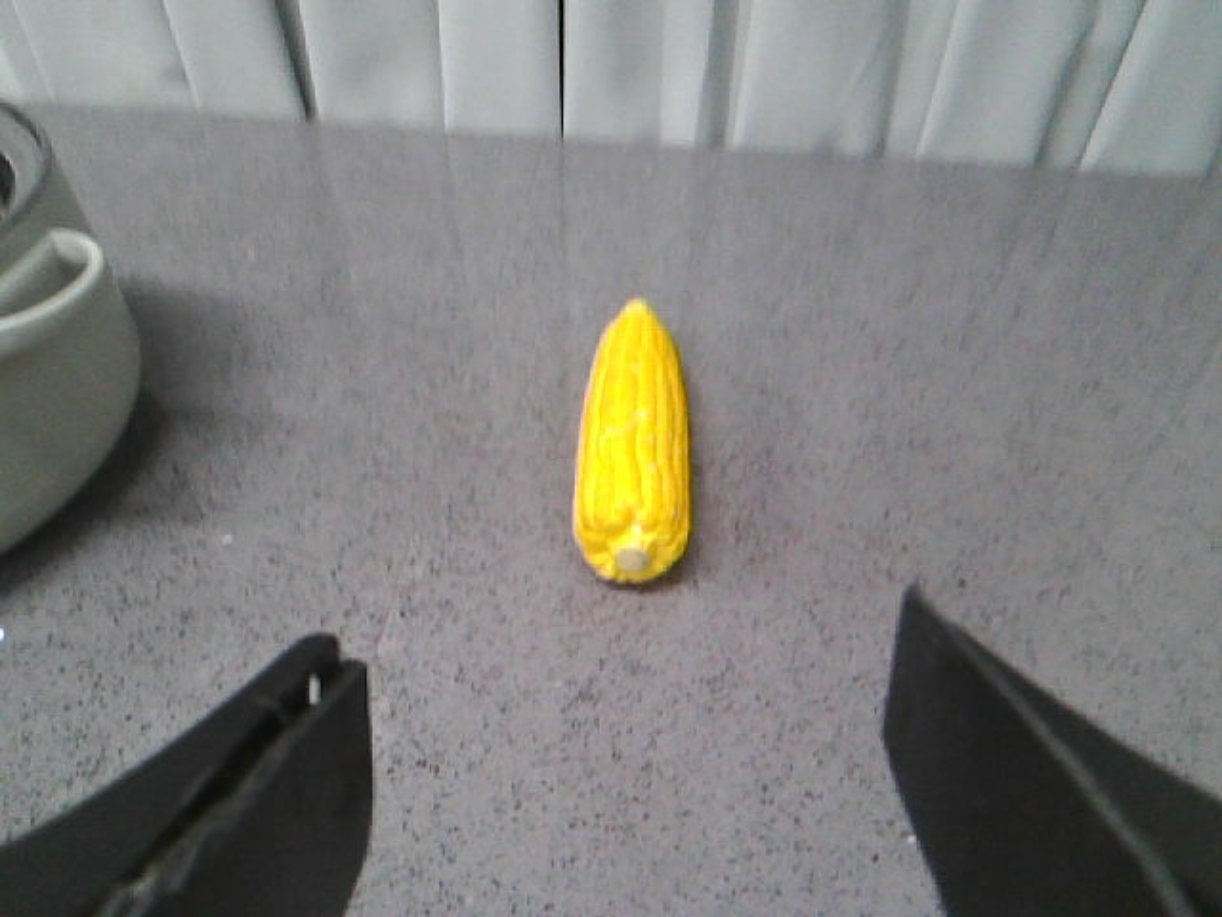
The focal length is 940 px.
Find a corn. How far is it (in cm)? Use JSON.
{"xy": [634, 476], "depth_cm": 37.8}
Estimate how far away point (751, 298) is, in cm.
55.9
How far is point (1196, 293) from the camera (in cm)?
57.5
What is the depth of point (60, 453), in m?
0.381
